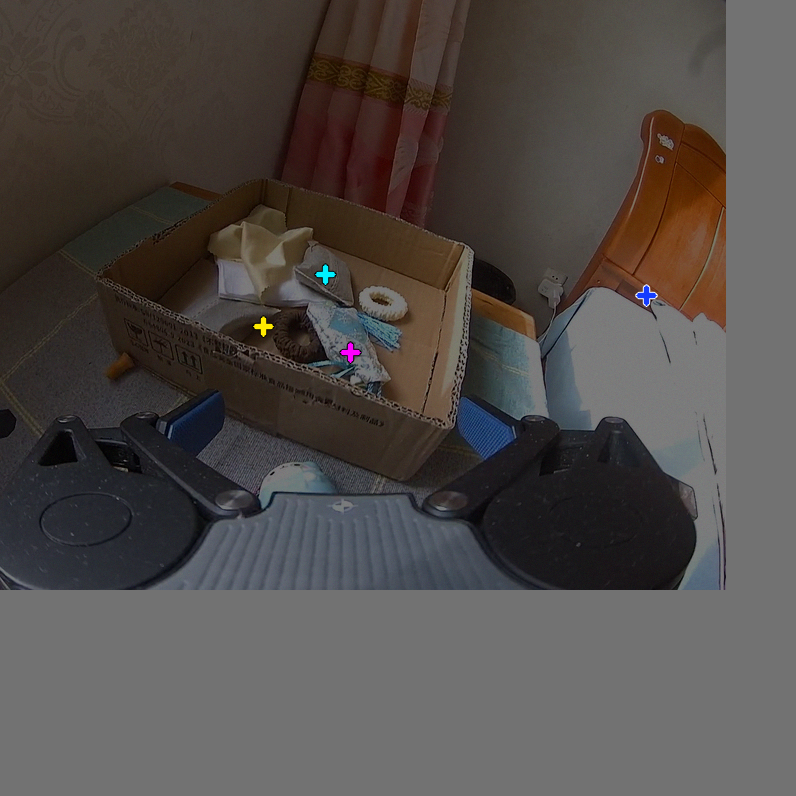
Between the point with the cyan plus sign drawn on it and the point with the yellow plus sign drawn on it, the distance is 7.4 cm.
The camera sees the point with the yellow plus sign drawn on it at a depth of 28.5 cm.
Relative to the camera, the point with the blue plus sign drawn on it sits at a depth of 88.2 cm.
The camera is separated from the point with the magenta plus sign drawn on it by 25.6 cm.
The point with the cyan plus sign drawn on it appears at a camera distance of 32.0 cm.
